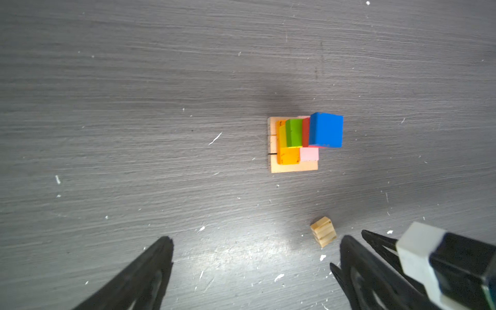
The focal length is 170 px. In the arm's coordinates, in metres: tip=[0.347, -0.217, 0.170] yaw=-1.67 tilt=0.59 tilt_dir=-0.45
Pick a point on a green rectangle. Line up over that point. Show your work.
Green rectangle: pixel (293, 124)
Spot straight below the gripper: (227, 196)
Offset right in the picture ≈ 0.066 m
Offset up in the picture ≈ 0.084 m
Picture right, in the arm's axes = (cos(yaw), sin(yaw)) = (cos(-1.67), sin(-1.67)) = (-0.099, -0.995)
Picture up, in the arm's axes = (-sin(yaw), cos(yaw)) = (0.995, -0.099)
Move = offset right × picture right + offset up × picture up = 0.066 × (-0.099, -0.995) + 0.084 × (0.995, -0.099) = (0.077, -0.074) m
Goal = tip + move = (0.347, -0.217) + (0.077, -0.074) = (0.424, -0.291) m
Distance to move = √(0.077² + (-0.074)²) = 0.107 m
Lined up before the move (within 0.02 m)? 0.107 ≥ 0.02, so no
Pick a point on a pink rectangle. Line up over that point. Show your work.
Pink rectangle: pixel (309, 153)
Spot straight below the gripper: (227, 196)
Offset right in the picture ≈ 0.112 m
Offset up in the picture ≈ 0.056 m
Picture right, in the arm's axes = (cos(yaw), sin(yaw)) = (cos(-1.67), sin(-1.67)) = (-0.099, -0.995)
Picture up, in the arm's axes = (-sin(yaw), cos(yaw)) = (0.995, -0.099)
Move = offset right × picture right + offset up × picture up = 0.112 × (-0.099, -0.995) + 0.056 × (0.995, -0.099) = (0.045, -0.117) m
Goal = tip + move = (0.347, -0.217) + (0.045, -0.117) = (0.392, -0.334) m
Distance to move = √(0.045² + (-0.117)²) = 0.125 m
Lined up before the move (within 0.02 m)? 0.125 ≥ 0.02, so no
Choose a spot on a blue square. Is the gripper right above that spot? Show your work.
Blue square: pixel (326, 124)
Spot straight below the gripper: (227, 196)
Offset right in the picture ≈ 0.087 m
Offset up in the picture ≈ 0.078 m
Picture right, in the arm's axes = (cos(yaw), sin(yaw)) = (cos(-1.67), sin(-1.67)) = (-0.099, -0.995)
Picture up, in the arm's axes = (-sin(yaw), cos(yaw)) = (0.995, -0.099)
Move = offset right × picture right + offset up × picture up = 0.087 × (-0.099, -0.995) + 0.078 × (0.995, -0.099) = (0.069, -0.094) m
Goal = tip + move = (0.347, -0.217) + (0.069, -0.094) = (0.416, -0.311) m
Distance to move = √(0.069² + (-0.094)²) = 0.117 m
Lined up (within 0.02 m)? 0.117 ≥ 0.02, so no
